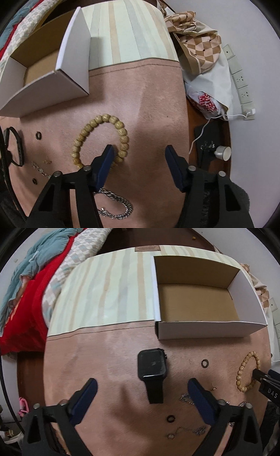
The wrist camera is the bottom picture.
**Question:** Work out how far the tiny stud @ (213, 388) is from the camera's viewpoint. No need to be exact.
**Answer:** It's 139 millimeters away.

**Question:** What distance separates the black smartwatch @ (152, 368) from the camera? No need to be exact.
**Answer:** I'd say 120 millimeters.

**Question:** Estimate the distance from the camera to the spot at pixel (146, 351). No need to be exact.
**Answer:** Close to 134 millimeters.

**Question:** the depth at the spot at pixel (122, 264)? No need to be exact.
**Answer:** It's roughly 236 millimeters from the lens.

